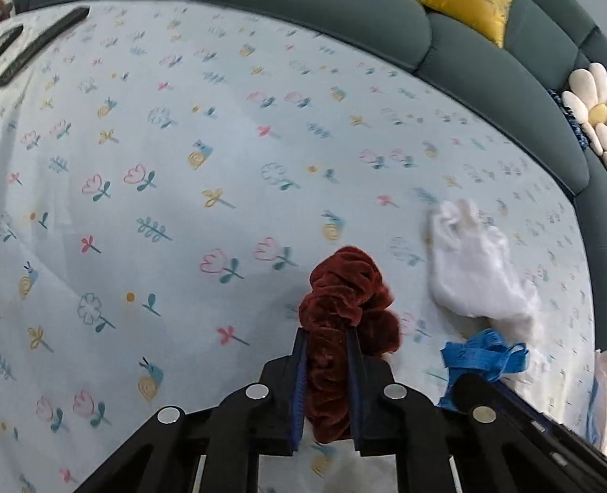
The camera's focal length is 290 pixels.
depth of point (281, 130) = 19.8 centimetres
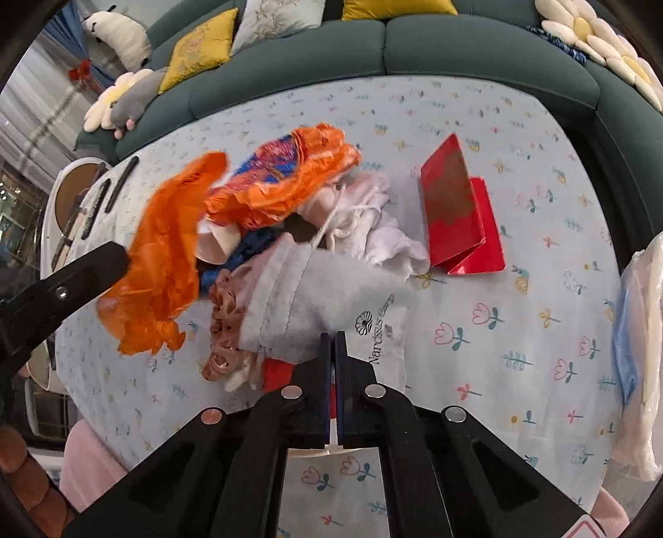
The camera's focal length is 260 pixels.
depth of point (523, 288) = 14.6 centimetres
